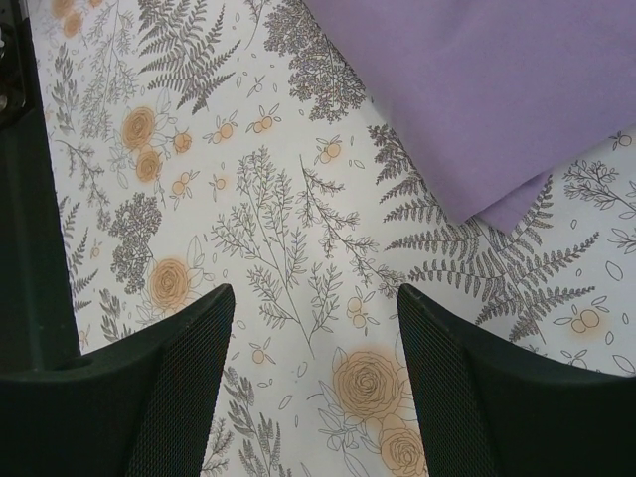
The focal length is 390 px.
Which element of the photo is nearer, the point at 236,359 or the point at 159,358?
the point at 159,358

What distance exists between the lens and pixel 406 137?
0.224 metres

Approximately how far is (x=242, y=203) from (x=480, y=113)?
0.170 metres

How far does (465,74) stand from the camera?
8.31 inches

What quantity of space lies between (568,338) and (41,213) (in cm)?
45.0

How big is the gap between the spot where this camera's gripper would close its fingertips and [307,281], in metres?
0.111

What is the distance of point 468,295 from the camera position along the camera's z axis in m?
0.220

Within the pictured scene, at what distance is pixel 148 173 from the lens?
0.333 m

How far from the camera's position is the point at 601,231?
0.656 feet

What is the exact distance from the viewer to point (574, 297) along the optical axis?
0.200 meters

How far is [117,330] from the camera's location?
0.320 m

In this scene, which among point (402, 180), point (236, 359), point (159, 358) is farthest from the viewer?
point (236, 359)

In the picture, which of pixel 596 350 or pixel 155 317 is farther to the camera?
pixel 155 317

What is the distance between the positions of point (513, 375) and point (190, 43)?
365mm

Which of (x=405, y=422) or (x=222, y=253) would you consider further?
(x=222, y=253)

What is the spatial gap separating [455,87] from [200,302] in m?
0.174

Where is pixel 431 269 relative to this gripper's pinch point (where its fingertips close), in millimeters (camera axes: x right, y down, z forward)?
(68, -3, 81)

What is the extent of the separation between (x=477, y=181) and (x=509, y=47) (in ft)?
0.264

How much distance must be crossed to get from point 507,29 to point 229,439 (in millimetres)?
307

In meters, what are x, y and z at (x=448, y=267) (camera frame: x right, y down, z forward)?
(0.076, 0.014, 0.227)

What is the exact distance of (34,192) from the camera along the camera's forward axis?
15.45 inches

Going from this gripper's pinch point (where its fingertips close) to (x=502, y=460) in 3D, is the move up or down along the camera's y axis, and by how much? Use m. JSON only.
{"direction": "down", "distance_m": 0.019}

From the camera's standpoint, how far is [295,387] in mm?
252

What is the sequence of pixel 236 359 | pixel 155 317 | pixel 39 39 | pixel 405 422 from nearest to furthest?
1. pixel 405 422
2. pixel 236 359
3. pixel 155 317
4. pixel 39 39

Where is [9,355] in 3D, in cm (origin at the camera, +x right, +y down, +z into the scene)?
(-29.6, 10.8, 37.0)

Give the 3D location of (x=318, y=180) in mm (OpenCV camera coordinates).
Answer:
(0, -43, 268)

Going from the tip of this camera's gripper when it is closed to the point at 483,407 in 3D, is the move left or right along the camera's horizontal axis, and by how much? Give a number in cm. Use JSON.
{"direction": "right", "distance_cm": 3.2}
